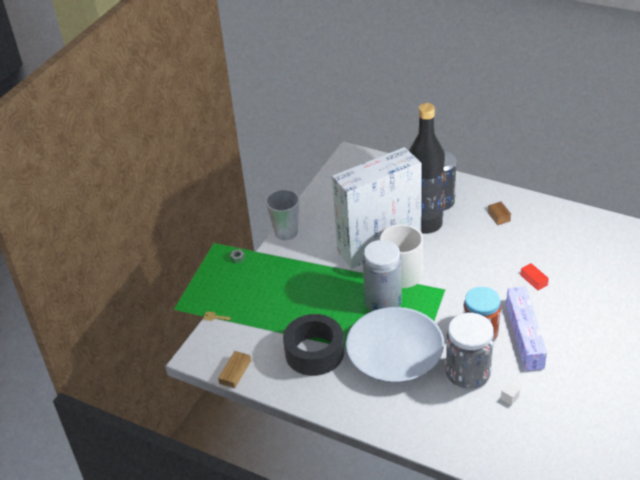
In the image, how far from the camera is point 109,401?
7.774 feet

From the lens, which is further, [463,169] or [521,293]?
[463,169]

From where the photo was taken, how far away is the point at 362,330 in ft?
6.304

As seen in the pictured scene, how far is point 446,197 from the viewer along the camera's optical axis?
2158mm

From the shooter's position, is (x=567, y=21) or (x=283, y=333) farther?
(x=567, y=21)

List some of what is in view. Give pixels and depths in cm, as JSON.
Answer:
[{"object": "block", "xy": [234, 369], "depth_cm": 187.5}]

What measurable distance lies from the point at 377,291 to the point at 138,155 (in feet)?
2.102

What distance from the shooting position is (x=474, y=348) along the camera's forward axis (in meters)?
1.751

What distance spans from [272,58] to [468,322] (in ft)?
8.082

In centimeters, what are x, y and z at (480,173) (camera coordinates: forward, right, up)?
(343.1, 54.8, 22.7)

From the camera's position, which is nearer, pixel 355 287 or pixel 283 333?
pixel 283 333

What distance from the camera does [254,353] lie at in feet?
6.310

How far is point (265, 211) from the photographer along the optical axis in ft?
11.013

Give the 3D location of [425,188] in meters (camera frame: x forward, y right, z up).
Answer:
(2.052, 0.216, 0.105)

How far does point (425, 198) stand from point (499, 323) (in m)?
0.327

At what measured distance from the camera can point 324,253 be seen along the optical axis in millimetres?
2114

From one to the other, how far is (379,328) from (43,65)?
80.2 centimetres

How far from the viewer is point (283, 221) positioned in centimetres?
210.5
